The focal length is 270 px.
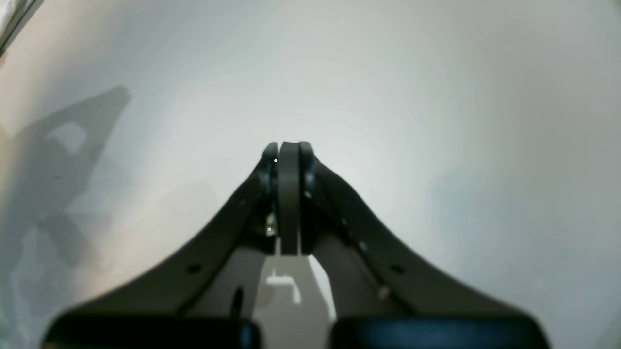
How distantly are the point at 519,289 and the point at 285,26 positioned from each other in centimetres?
26.9

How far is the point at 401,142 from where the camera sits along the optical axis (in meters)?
0.206

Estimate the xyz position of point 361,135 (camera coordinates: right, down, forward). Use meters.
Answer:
(0.040, -0.031, 0.208)

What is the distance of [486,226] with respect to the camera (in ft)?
0.629

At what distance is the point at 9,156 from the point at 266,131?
0.197 m

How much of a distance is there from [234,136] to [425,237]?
0.526 feet

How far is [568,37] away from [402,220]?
0.226 meters

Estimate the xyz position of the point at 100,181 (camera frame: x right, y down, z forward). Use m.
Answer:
(-0.156, 0.005, 0.196)

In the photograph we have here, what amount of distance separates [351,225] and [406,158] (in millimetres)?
150

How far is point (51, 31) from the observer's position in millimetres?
223

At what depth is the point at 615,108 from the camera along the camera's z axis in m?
0.214

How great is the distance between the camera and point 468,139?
207 millimetres

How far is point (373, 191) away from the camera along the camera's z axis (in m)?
0.197

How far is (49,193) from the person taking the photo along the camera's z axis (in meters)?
0.193

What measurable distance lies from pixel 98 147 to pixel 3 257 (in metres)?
0.098

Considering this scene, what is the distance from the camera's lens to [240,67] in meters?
0.220

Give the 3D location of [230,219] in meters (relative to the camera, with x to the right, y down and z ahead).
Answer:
(-0.022, 0.012, 0.073)

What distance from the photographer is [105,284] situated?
0.588ft
